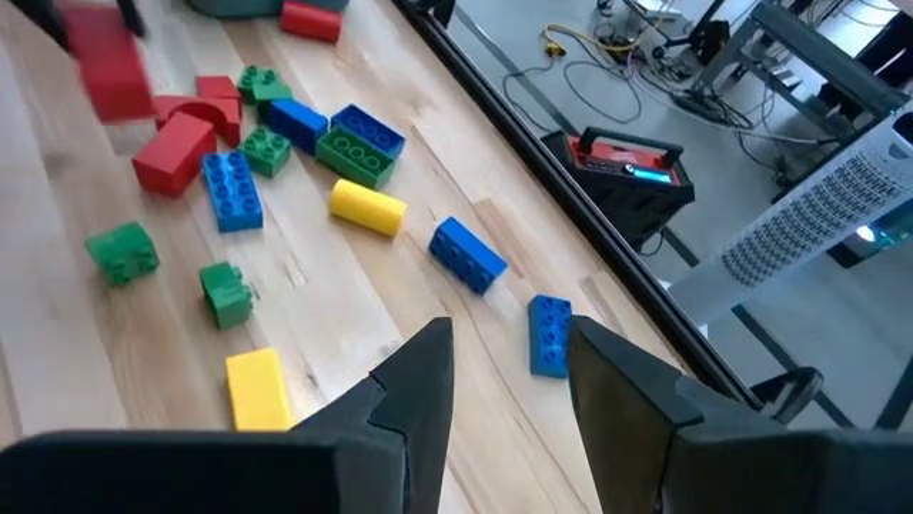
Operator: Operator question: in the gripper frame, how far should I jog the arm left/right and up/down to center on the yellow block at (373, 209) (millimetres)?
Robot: In the gripper's own frame, pointing the fingers straight at the yellow block at (373, 209) calls for a shift of 85 mm to the left and 40 mm down.
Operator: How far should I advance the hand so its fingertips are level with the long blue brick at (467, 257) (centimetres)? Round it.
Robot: The long blue brick at (467, 257) is 26 cm ahead.
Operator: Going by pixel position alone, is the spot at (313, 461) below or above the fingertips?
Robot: In the photo, the spot at (313, 461) is below the fingertips.
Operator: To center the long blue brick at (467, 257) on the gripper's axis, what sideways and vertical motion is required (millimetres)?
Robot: To line the gripper up with the long blue brick at (467, 257) in its own frame, it should move 7 mm to the left and 77 mm down.
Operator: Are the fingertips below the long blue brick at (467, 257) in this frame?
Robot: Yes.
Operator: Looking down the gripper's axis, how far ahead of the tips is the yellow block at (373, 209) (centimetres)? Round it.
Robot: That'd be 28 cm.
